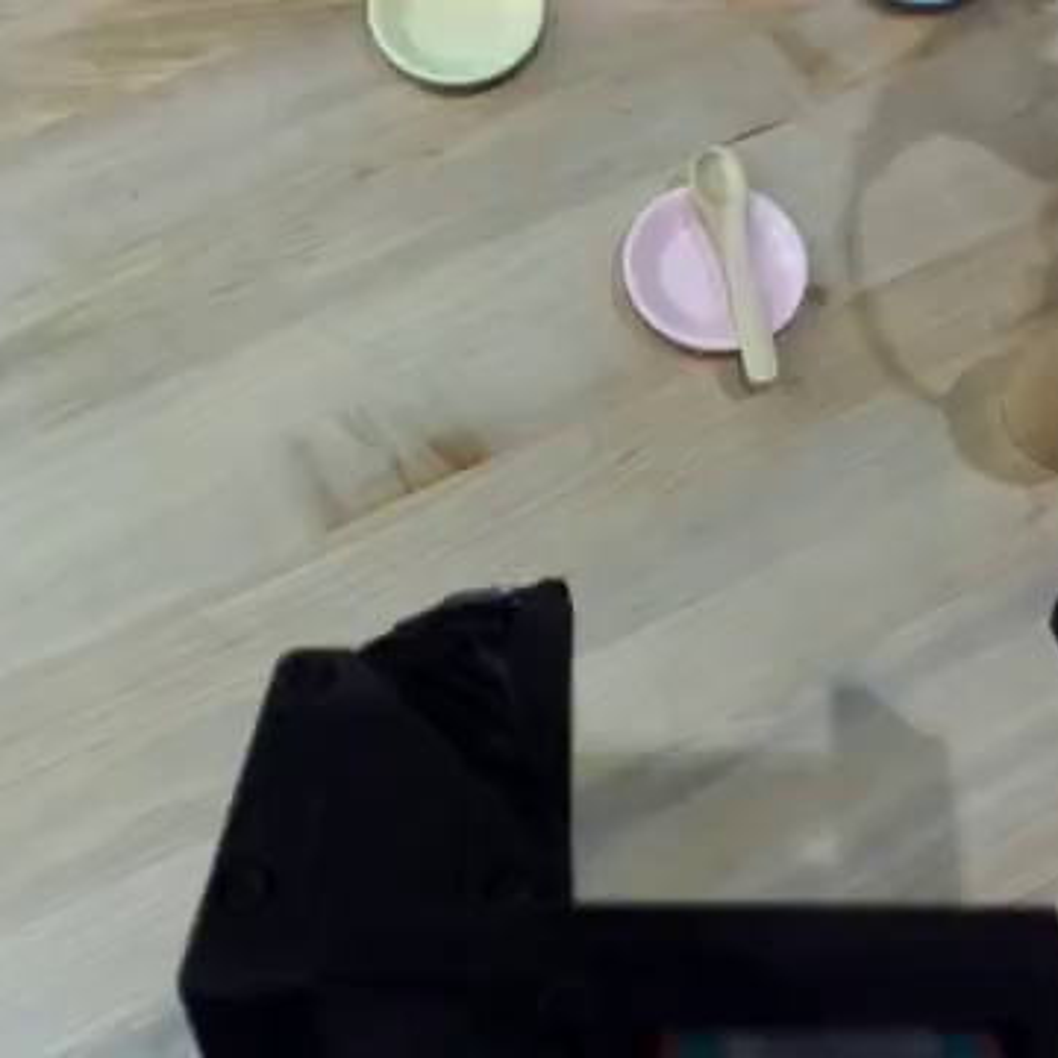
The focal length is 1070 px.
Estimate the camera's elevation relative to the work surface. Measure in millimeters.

426

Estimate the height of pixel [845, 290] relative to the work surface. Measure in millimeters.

0

